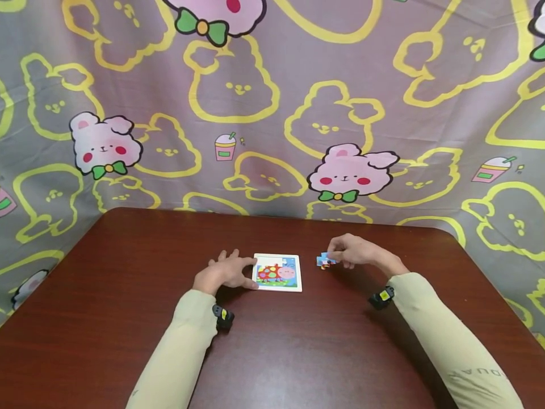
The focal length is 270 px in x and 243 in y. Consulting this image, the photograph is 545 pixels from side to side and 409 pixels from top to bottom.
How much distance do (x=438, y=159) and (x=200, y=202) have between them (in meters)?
0.60

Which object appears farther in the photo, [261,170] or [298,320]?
[261,170]

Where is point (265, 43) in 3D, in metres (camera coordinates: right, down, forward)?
(-0.014, -0.328, 0.492)

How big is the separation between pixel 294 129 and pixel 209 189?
29.9cm

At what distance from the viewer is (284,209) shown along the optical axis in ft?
2.62

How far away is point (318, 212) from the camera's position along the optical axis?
2.565 ft

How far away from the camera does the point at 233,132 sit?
64.0cm

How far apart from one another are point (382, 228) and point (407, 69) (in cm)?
46.8

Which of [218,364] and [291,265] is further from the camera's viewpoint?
[291,265]

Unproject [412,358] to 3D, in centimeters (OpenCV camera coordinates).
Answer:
(24.1, 29.8, 48.7)

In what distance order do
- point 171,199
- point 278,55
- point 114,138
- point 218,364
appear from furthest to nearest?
point 171,199, point 114,138, point 278,55, point 218,364

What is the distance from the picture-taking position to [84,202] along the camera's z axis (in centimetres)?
64.4

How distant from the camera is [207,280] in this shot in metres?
0.46

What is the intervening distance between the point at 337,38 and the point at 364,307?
1.847 feet

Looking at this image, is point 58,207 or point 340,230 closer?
point 58,207

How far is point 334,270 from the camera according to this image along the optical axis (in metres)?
0.64

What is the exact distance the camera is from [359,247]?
1.822ft

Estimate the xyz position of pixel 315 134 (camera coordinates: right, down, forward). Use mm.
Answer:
(95, -172, 606)

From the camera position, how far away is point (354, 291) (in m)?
0.59

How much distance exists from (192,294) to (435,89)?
59.7 cm

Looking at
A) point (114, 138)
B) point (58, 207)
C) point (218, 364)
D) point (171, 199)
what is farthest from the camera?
point (171, 199)

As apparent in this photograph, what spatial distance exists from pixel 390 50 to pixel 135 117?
1.779 ft

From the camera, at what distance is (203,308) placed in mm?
430
